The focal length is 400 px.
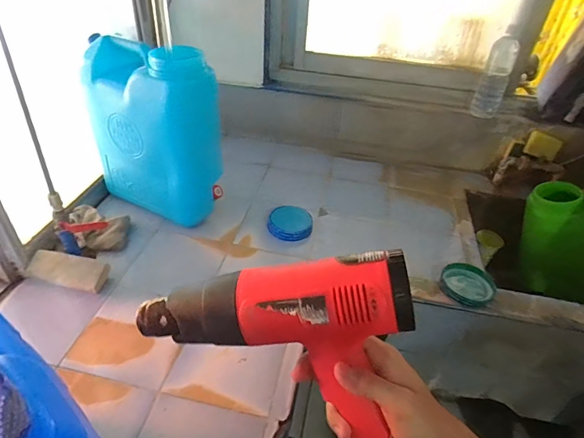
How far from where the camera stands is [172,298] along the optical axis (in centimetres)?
36.8

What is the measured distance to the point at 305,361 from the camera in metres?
0.361

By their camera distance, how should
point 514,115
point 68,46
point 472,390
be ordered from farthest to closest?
point 514,115, point 472,390, point 68,46

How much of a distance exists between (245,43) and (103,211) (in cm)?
68.8

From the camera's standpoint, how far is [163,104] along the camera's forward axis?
2.785 ft

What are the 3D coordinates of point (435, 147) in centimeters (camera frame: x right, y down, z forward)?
(50.9, -25.4, 142.3)

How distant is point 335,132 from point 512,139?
1.883 ft

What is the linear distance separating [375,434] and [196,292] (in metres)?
0.198

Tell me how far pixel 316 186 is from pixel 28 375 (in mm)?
970

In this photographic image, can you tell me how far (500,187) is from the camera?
1396mm

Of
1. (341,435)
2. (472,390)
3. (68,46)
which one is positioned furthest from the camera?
(472,390)

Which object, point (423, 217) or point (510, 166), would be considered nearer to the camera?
point (423, 217)

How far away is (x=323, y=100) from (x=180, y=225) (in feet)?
2.337

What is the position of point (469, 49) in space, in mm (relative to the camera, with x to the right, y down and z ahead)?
(550, -526, 1242)

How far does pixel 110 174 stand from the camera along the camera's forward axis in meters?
1.060

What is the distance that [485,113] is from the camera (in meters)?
1.332

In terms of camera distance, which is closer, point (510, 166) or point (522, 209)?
point (522, 209)

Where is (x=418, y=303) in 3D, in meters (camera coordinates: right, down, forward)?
(0.295, 0.197, 0.930)

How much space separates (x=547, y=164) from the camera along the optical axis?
1295 millimetres

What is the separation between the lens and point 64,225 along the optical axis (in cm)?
84.2

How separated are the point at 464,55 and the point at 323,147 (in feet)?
1.782

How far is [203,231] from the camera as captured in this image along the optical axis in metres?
1.026
